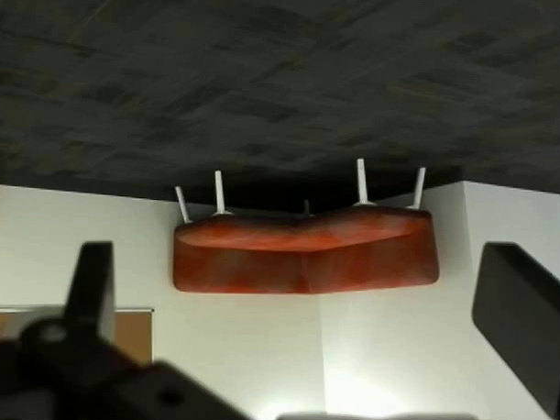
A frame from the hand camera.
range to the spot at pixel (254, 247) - 473 centimeters.
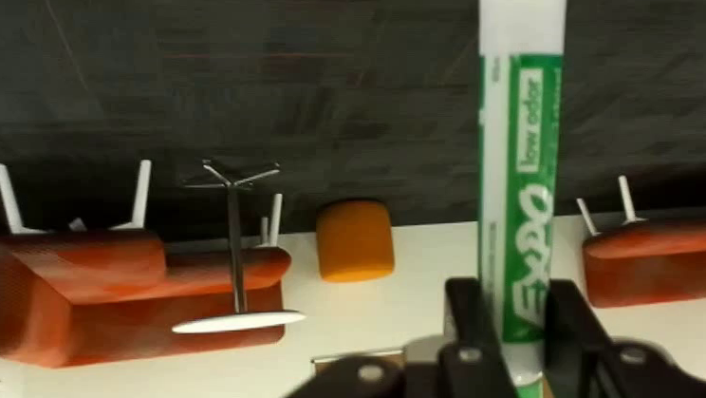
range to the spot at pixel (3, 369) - 360 centimeters.
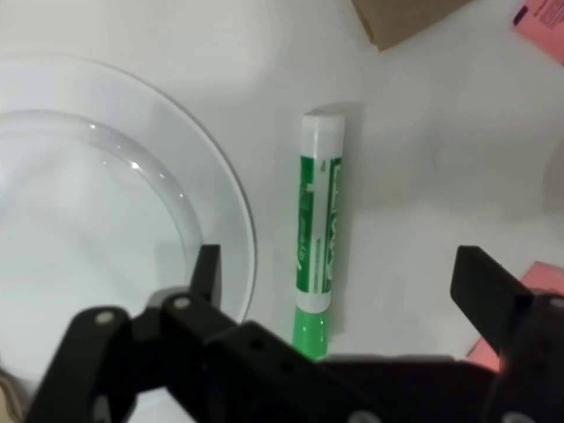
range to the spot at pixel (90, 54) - 18 centimeters.
